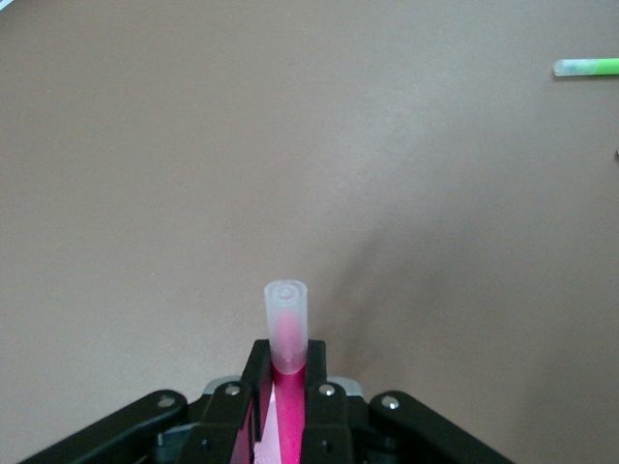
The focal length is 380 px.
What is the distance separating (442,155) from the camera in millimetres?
353

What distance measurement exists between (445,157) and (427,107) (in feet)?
0.175

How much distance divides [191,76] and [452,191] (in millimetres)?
269

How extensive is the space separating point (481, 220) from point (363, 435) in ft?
0.918

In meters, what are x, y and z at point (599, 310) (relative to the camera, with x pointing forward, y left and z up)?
(0.326, -0.252, -0.066)

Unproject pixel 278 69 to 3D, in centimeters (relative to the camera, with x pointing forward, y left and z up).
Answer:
(36.4, 3.3, 16.3)

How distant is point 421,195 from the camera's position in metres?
0.343

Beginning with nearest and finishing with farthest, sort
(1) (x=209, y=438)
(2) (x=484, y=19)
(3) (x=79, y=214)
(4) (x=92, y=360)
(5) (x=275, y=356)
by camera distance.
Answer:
(1) (x=209, y=438)
(5) (x=275, y=356)
(4) (x=92, y=360)
(3) (x=79, y=214)
(2) (x=484, y=19)

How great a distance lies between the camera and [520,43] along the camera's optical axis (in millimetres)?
387

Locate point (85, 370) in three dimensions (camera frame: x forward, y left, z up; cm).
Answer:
(29.5, 18.0, -10.7)

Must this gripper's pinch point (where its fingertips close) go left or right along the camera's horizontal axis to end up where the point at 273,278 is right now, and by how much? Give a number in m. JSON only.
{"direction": "left", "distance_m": 0.023}

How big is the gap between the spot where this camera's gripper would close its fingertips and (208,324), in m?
0.162

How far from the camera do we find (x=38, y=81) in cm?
34.6

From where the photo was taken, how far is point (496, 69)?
1.241 feet

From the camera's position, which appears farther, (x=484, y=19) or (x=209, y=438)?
(x=484, y=19)

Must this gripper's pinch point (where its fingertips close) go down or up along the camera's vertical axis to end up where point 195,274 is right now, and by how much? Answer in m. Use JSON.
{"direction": "up", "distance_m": 0.030}

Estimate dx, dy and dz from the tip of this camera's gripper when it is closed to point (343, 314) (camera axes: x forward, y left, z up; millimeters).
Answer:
(150, -37, -4)

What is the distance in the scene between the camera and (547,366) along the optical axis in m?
0.313

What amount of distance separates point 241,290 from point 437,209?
0.189 meters

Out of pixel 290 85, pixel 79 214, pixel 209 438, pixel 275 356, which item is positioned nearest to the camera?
pixel 209 438

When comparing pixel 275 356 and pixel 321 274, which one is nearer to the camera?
pixel 275 356

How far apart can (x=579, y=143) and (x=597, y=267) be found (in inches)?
4.82

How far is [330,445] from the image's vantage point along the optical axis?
86mm

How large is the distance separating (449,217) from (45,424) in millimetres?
370

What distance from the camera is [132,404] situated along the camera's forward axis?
0.110 metres

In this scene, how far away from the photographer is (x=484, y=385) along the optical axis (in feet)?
1.008
